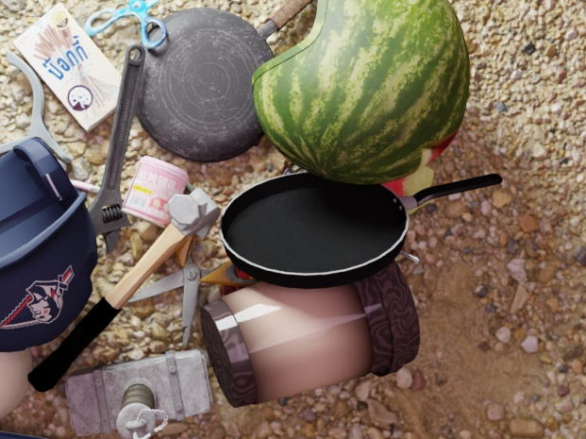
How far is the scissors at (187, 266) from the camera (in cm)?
112.4
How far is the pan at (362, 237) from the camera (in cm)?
105.5
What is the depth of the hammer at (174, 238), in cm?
107.8
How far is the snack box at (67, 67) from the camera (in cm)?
112.6
